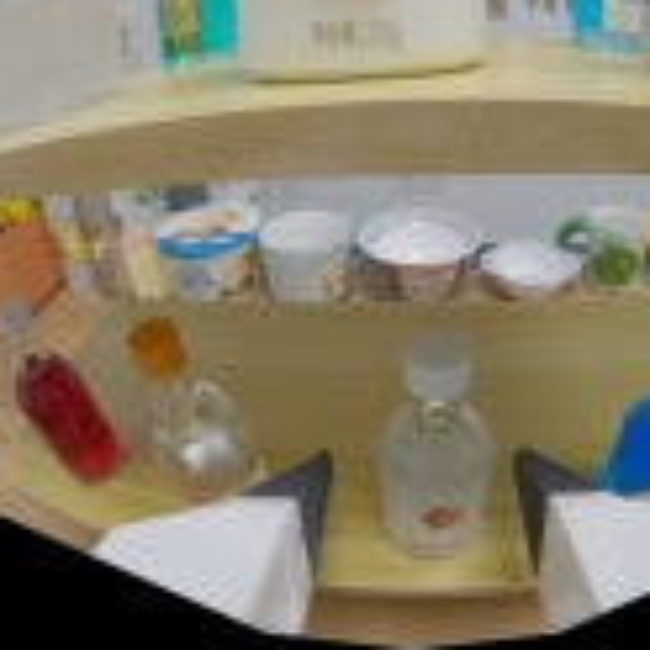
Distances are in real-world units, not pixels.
**How far does the point at (44, 81) sit from the point at (44, 134)? A rough figure will do. Use a full sentence.**
From the point at (44, 134) to the point at (44, 81) it is 28 millimetres.

**Quick one: depth of the point at (44, 81)? A rough figure will do. Use a full sentence.**
The range from the camera to the point at (44, 81) is 87 millimetres.

**In this picture, how far from the camera is the point at (356, 462)? A rough figure will do. Use a full sentence.**
In this image, the depth of the point at (356, 462) is roughly 212 millimetres.

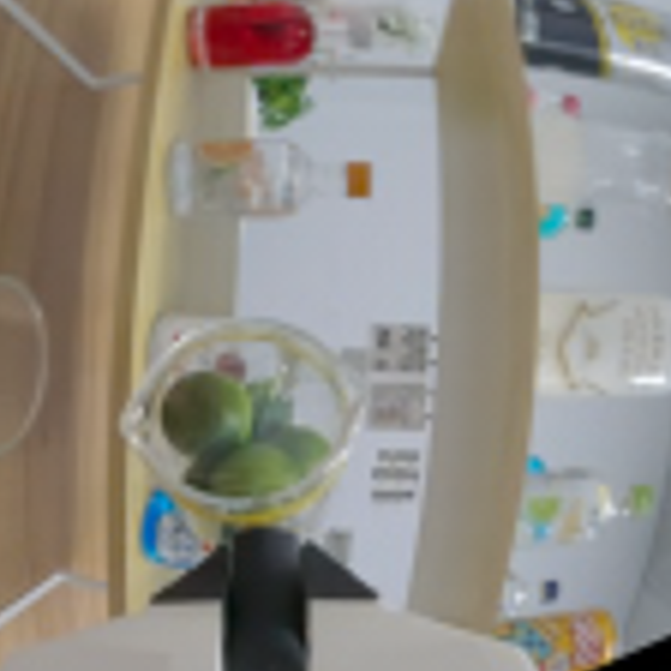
**How far does the point at (398, 158) sit from the point at (590, 452)? A rough figure will do. Use a full sentence.**
From the point at (590, 452) to the point at (398, 158) it is 1493 millimetres.

**Quick one: depth of the point at (632, 440)? A rough figure will do. Use a full sentence.**
The range from the camera to the point at (632, 440) is 2039 millimetres.

**In this picture, how far from the camera is the point at (26, 596)? A rough figure will do. Use a full sentence.**
In this image, the depth of the point at (26, 596) is roughly 350 millimetres.

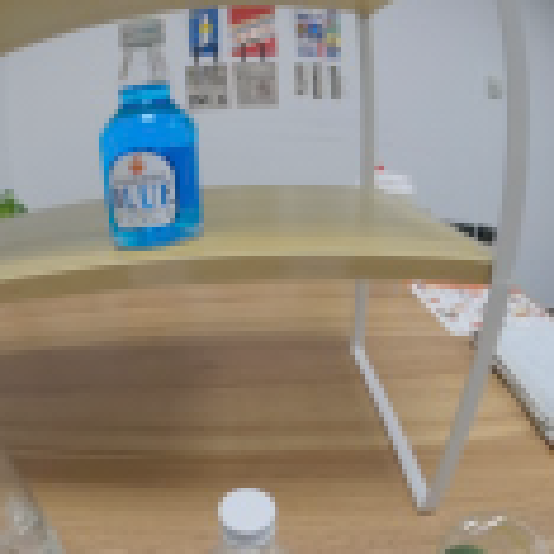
**How far does the point at (97, 542) sit from the point at (78, 366)? A rough figure will do. Use a full sentence.**
From the point at (78, 366) to the point at (97, 542) it is 219 millimetres.

**Quick one: depth of the point at (494, 546)? A rough figure will do. Use a full sentence.**
The range from the camera to the point at (494, 546) is 145 millimetres.

**In this picture, how far from the camera is the point at (78, 366)? A rough figure will do. Use a full sentence.**
In this image, the depth of the point at (78, 366) is roughly 371 millimetres.

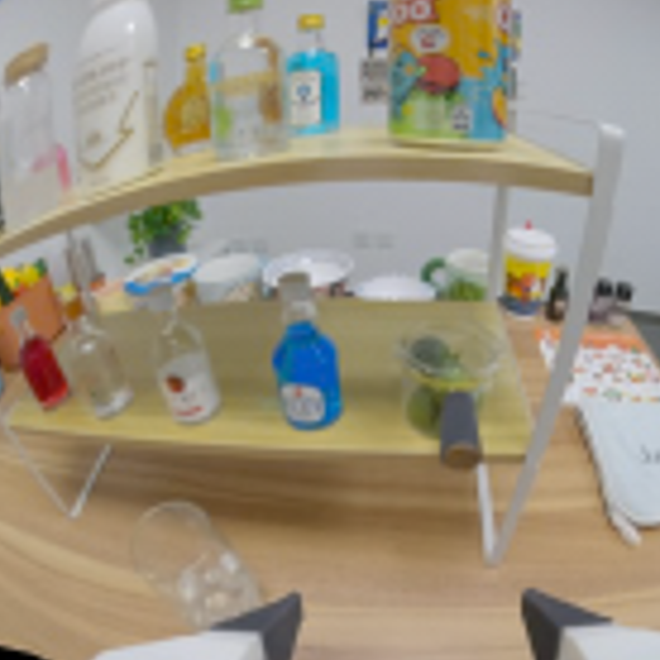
**How far does the point at (561, 208) sit from the point at (628, 605)? A rough figure will do. Use a full sentence.**
From the point at (628, 605) to the point at (561, 208) it is 1998 millimetres.

**Quick one: depth of the point at (447, 294)? A rough figure will do. Use a full sentence.**
The range from the camera to the point at (447, 294) is 667 millimetres.

**In this picture, how far from the camera is the point at (561, 208)? A rough figure will do. Use a full sentence.**
In this image, the depth of the point at (561, 208) is roughly 1806 millimetres.

